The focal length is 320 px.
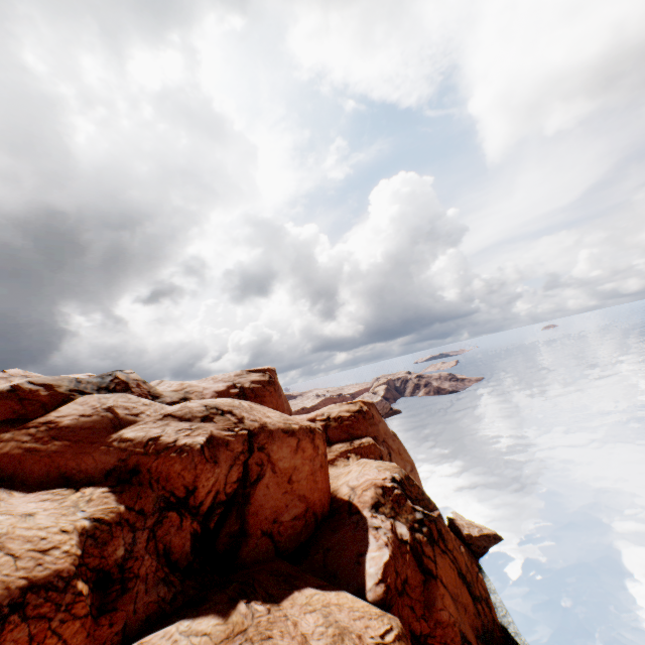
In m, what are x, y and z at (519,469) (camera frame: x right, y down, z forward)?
(34.80, 25.90, 56.97)

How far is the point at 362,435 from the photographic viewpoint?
46.4 meters

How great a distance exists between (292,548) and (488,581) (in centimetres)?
2469

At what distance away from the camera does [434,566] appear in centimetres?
2316

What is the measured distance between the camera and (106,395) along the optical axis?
25.0 m

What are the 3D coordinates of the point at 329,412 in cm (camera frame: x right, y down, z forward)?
(100, 1380, 4934)

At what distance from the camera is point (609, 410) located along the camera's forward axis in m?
72.7

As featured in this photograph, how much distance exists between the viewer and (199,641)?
13438mm

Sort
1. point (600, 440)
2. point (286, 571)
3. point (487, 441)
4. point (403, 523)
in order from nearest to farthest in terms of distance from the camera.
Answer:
point (286, 571)
point (403, 523)
point (600, 440)
point (487, 441)

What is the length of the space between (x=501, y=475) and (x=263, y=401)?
47346mm

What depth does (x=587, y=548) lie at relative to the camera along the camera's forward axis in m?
35.6

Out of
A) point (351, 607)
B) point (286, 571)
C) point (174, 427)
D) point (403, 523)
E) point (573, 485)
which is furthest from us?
point (573, 485)

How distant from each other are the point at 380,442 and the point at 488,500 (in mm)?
20462

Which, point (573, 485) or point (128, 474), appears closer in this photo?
point (128, 474)

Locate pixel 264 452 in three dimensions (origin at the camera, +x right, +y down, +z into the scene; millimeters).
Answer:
(-4590, 10259, 25547)

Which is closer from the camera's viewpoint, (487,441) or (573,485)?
(573,485)

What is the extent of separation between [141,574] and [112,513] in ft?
11.2

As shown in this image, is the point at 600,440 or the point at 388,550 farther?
the point at 600,440

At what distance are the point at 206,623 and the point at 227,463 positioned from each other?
9.07 m

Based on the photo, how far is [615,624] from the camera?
88.5 feet

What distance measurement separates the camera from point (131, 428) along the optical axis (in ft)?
74.0

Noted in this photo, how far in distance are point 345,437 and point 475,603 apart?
22589 millimetres

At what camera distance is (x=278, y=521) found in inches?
968
